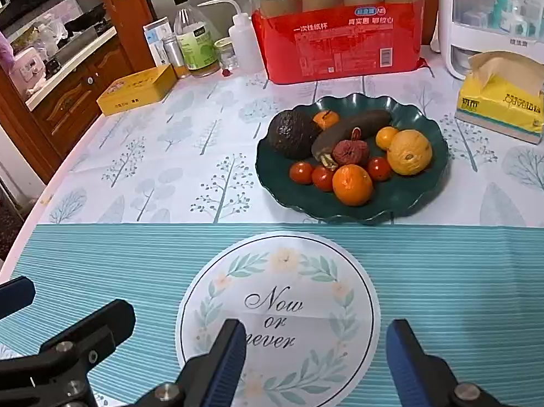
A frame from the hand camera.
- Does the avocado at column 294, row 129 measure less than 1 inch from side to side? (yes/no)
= no
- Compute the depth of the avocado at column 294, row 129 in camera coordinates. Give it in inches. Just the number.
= 15.5
